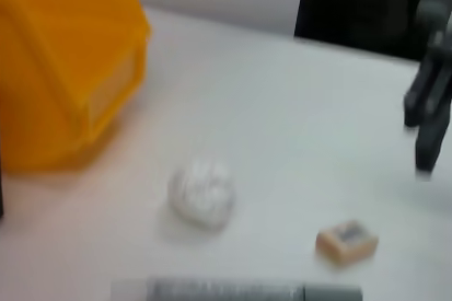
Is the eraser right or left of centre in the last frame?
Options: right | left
right
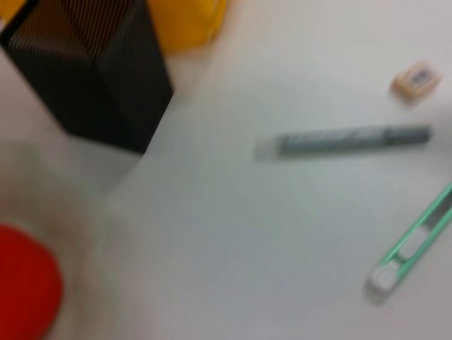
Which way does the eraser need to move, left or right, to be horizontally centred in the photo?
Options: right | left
left
